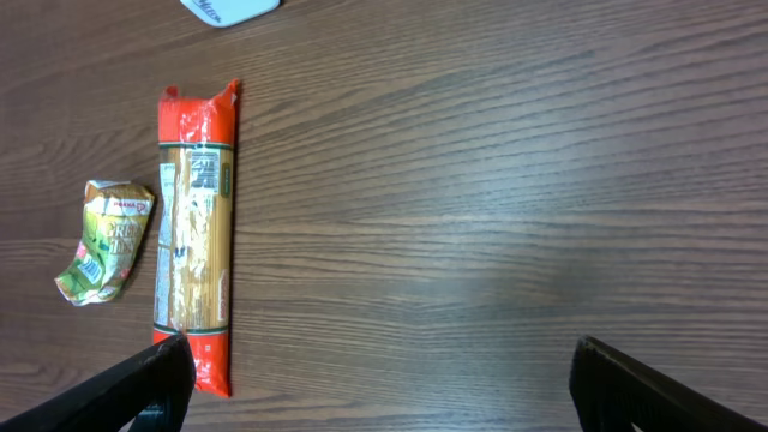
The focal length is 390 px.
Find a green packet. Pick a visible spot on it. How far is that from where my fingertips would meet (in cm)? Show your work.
Where the fingertips would meet: pixel (379, 357), depth ≈ 9.5 cm
Green packet: pixel (118, 202), depth ≈ 39.9 cm
Forward = object depth - fingertip depth = 39.9 - 9.5 = 30.4 cm
Right of the fingertips ≈ -27.1 cm
Down from the fingertips ≈ -4.7 cm
Total distance = √(forward² + right² + down²) = √(30.4² + (-27.1)² + (-4.7)²) = 41.0 cm
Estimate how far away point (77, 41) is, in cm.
48.3
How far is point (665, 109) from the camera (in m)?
0.28
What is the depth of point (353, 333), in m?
0.35
